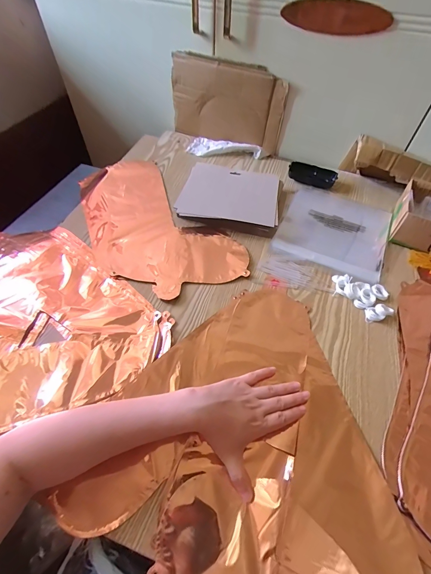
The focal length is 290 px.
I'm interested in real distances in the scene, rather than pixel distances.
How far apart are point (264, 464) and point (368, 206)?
1.908 ft

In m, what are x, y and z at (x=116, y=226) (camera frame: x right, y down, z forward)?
(-0.203, -0.124, 0.591)

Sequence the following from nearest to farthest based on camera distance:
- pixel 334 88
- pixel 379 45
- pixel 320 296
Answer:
pixel 320 296 → pixel 379 45 → pixel 334 88

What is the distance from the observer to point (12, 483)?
27.6 centimetres

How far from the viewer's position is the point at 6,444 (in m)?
0.295

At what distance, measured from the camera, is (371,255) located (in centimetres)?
56.3

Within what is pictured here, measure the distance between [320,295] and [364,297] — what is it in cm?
7.1

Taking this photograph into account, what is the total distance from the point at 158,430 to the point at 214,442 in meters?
0.065

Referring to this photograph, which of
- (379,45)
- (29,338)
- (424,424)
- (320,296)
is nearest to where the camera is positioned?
(424,424)

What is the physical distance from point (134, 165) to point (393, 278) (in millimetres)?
633

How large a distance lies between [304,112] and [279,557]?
0.798m

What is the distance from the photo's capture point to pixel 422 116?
61.3 cm

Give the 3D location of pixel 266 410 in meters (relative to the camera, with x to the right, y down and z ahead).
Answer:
(0.064, 0.157, 0.365)

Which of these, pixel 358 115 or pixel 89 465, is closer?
pixel 89 465

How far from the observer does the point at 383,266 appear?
541 millimetres

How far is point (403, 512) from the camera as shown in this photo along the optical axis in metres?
0.319

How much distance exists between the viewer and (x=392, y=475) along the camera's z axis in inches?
13.47

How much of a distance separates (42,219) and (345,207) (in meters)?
0.702

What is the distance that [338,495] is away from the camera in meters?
0.331

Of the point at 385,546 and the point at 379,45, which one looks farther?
the point at 379,45

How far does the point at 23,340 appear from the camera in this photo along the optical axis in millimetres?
432

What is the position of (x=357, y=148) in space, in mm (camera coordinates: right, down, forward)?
(326, -318, 663)
